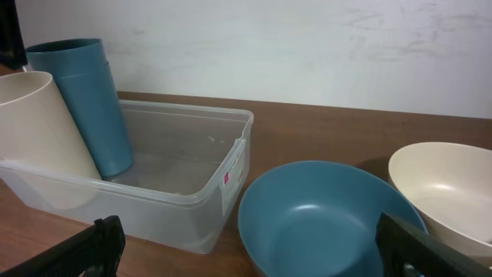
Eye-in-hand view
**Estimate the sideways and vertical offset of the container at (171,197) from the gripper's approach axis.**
Left 66mm / down 72mm

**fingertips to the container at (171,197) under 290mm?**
Yes

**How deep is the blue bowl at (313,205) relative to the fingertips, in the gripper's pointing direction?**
178mm

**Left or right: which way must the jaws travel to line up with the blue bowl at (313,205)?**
Right

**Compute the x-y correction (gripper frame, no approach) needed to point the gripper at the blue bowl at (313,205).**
Right 86mm / down 135mm

